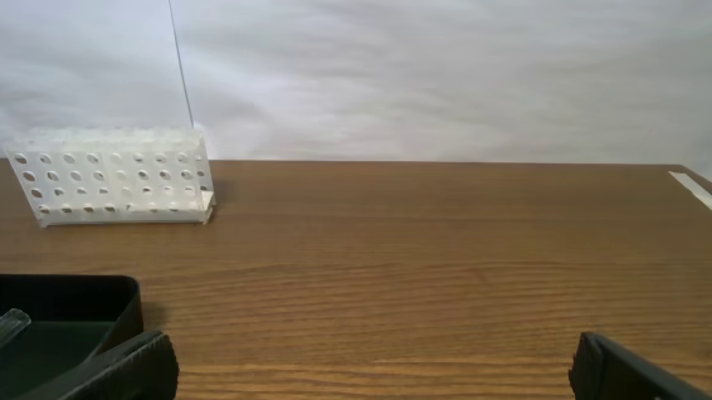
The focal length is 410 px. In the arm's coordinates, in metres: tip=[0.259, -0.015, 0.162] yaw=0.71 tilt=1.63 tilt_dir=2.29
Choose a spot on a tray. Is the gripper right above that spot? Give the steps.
Tray: pixel (59, 296)
Spot straight below the gripper: below the image
Offset right in the image ≈ -0.253 m
Offset up in the image ≈ 0.160 m
Image right, in the arm's axes = (cos(yaw), sin(yaw)) = (cos(0.71), sin(0.71)) = (0.758, 0.652)
Image up, in the arm's axes = (-sin(yaw), cos(yaw)) = (-0.652, 0.758)
Move = offset right × image right + offset up × image up = -0.253 × (0.758, 0.652) + 0.160 × (-0.652, 0.758) = (-0.296, -0.044) m
Goal = tip + move = (0.259, -0.015) + (-0.296, -0.044) = (-0.037, -0.059) m
Distance to move = √((-0.296)² + (-0.044)²) = 0.299 m
Lined up (within 0.02 m)? 0.299 ≥ 0.02, so no
